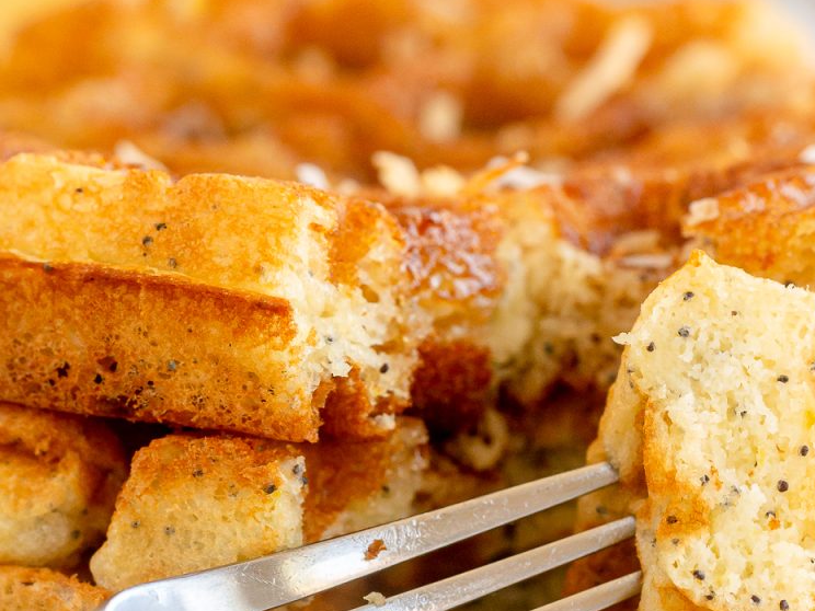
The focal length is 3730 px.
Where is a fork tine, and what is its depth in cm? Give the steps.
Location: (401, 541)
Opposite edges: (192, 576), (613, 473)
Size in pixels = √((613 − 192)² + (576 − 473)²) = 433 px
Real size ≈ 4.2 cm
Distance = focal length × real size / size in pixels = 3730 × 4.2 / 433 = 36.2 cm
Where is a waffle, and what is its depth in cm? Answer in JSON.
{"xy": [727, 544], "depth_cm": 35.8}
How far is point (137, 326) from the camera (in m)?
0.368
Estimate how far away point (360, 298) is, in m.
0.373
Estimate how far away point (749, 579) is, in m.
0.358
